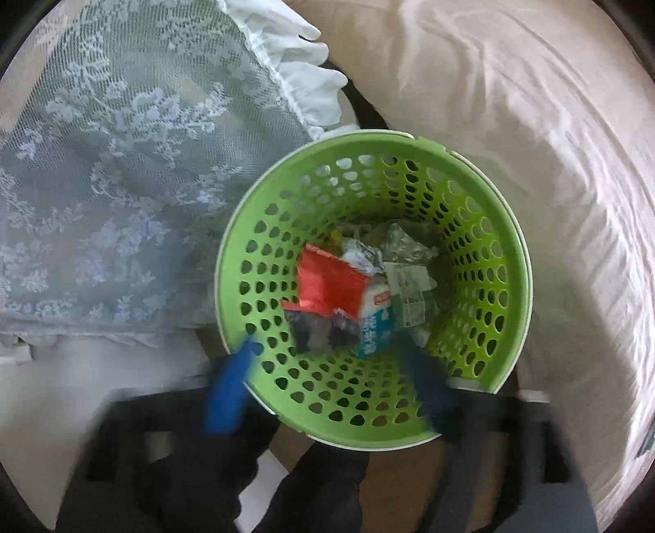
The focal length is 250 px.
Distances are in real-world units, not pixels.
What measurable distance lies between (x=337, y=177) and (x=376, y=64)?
16.7 cm

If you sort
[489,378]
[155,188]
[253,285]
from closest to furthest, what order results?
[489,378] → [155,188] → [253,285]

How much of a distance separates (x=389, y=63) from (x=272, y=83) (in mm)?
171

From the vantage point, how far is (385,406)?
0.224 m

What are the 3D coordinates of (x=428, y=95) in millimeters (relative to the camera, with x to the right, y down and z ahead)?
(109, -188, 210)

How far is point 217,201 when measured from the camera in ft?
0.770

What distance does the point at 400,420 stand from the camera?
0.661ft

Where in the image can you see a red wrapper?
(328, 282)

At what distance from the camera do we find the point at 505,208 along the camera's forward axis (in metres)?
0.145

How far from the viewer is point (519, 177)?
0.176m

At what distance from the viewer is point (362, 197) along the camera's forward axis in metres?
0.288

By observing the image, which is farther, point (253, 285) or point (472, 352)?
point (253, 285)

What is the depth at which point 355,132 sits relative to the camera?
17.9 cm

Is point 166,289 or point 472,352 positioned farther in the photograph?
point 166,289

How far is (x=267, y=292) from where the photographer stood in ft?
0.905

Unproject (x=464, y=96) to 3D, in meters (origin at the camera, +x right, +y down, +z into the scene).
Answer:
(0.142, -0.179, 0.186)

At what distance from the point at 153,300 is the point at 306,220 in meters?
0.306
